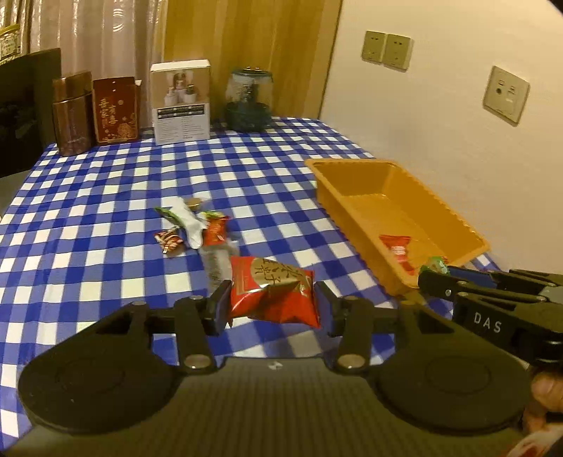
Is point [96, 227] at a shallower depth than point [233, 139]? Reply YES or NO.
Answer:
YES
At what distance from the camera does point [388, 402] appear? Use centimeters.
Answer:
4.4 centimeters
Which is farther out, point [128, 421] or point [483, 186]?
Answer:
point [483, 186]
